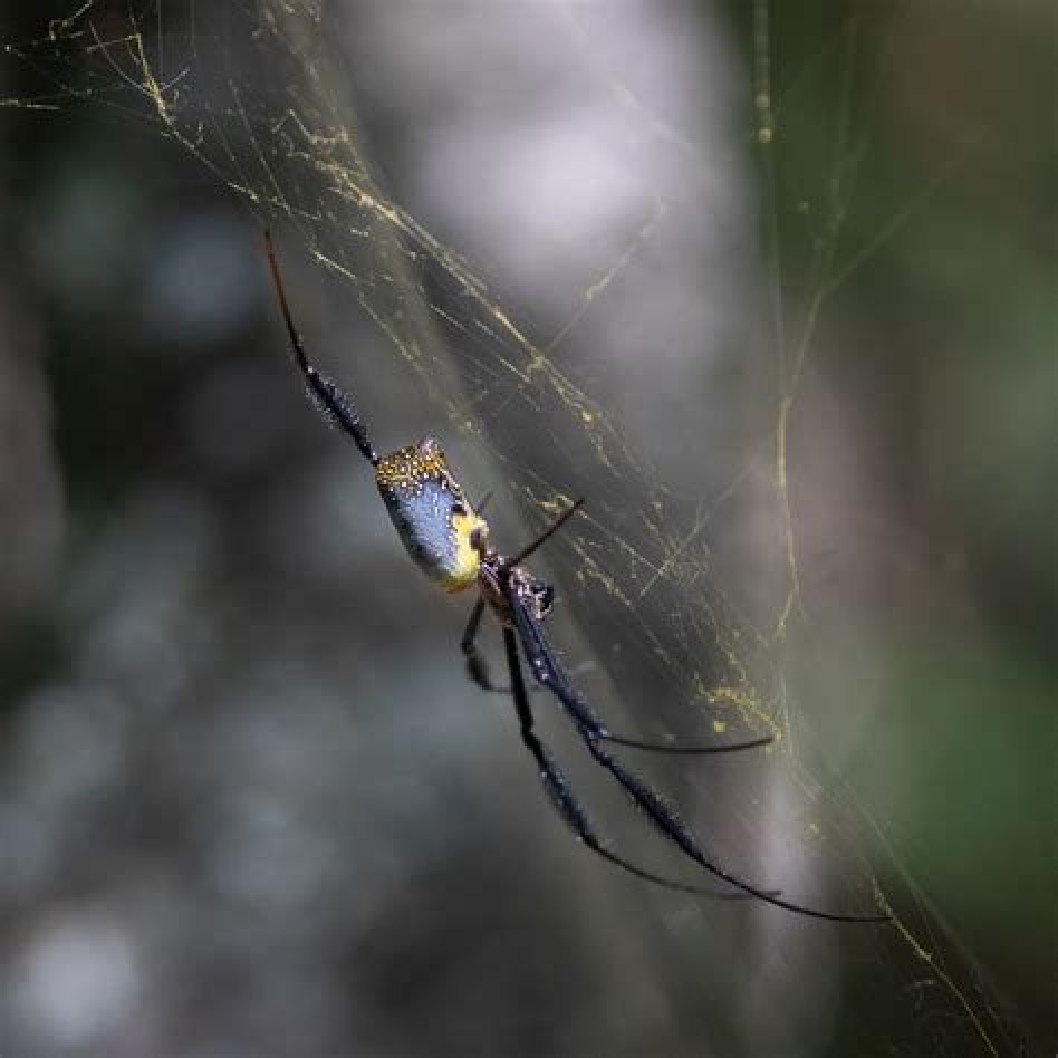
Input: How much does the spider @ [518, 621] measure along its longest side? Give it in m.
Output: I'd put the spider @ [518, 621] at 0.115 m.
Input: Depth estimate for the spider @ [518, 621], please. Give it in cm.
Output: Around 29.6 cm.
